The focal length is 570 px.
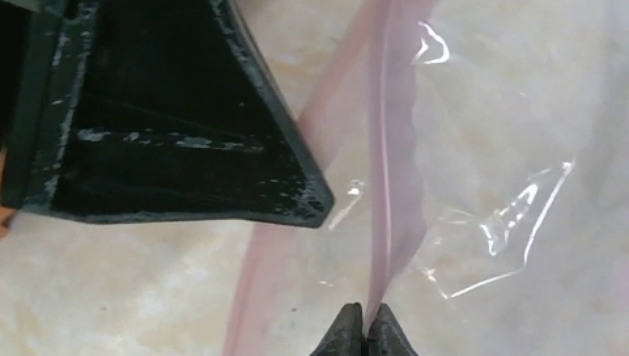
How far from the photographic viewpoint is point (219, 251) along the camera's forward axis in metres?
0.366

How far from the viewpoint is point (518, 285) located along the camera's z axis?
327mm

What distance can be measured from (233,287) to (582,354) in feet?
0.711

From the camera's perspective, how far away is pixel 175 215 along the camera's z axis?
156mm

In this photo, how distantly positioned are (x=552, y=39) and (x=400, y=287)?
189 millimetres

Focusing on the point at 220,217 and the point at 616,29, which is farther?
the point at 616,29

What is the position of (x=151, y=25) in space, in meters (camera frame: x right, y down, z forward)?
(-0.034, -0.032, 0.128)

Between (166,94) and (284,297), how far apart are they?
23.2cm

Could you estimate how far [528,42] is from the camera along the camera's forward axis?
1.196ft

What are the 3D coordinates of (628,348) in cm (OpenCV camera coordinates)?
(18.5, 10.0, 30.6)

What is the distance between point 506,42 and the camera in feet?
1.204

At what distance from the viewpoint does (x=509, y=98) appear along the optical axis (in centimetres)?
35.7

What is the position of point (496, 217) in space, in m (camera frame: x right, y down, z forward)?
(0.113, 0.025, 0.339)

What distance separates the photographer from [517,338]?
0.319 m

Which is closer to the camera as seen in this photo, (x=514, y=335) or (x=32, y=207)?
(x=32, y=207)

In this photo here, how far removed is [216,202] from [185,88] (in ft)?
0.118

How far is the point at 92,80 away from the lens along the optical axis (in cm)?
13.2

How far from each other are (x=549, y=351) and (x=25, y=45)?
0.999 ft

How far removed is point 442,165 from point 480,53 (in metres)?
0.080

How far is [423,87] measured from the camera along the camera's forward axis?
0.370 metres

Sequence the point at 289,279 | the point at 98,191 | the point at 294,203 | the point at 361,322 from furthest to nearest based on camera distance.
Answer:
1. the point at 289,279
2. the point at 294,203
3. the point at 98,191
4. the point at 361,322

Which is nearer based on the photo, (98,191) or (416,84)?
(98,191)

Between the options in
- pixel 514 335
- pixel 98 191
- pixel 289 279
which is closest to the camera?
pixel 98 191
